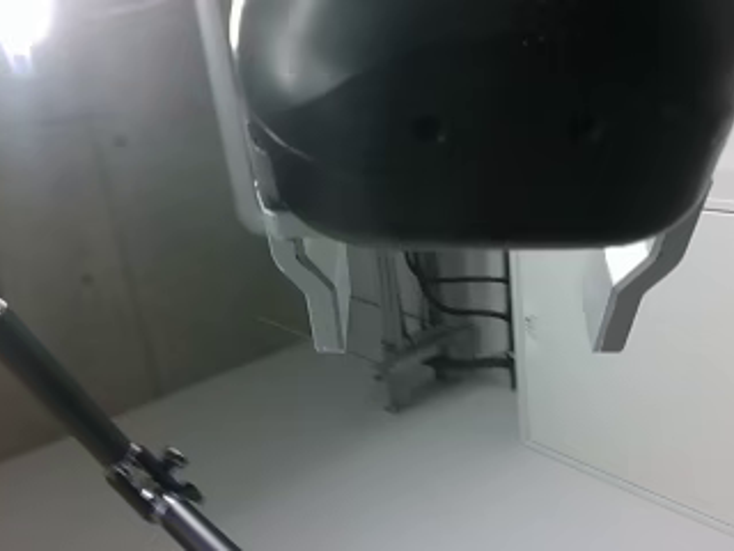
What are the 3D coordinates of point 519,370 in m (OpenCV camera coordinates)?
(0.394, 0.246, 1.774)

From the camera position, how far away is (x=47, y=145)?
2086mm

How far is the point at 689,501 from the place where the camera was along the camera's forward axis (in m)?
1.46

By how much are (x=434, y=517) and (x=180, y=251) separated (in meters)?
1.26

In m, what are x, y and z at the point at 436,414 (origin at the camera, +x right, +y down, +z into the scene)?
(0.207, 0.411, 2.040)

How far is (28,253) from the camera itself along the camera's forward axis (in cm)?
211.8

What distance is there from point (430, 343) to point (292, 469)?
1.797 ft

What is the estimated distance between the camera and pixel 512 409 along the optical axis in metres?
2.00

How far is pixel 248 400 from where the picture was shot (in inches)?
90.05

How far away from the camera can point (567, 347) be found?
1.62m

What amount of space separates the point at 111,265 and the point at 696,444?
1.75 m

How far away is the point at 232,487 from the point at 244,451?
17.3cm

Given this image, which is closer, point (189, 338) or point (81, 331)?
point (81, 331)

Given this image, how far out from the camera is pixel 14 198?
6.793 feet

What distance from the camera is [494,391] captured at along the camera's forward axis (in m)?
2.12

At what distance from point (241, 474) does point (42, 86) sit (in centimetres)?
121.7

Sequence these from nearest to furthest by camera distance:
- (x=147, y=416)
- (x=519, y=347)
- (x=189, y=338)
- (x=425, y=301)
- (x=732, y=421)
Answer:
(x=732, y=421)
(x=519, y=347)
(x=425, y=301)
(x=147, y=416)
(x=189, y=338)

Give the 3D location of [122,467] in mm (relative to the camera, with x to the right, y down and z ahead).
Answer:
(-220, 173, 645)

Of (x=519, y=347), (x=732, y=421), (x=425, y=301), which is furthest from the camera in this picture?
(x=425, y=301)

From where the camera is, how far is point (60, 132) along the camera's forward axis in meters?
2.10

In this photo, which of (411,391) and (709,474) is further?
(411,391)

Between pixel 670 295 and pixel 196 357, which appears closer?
pixel 670 295

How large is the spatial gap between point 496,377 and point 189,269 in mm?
1080
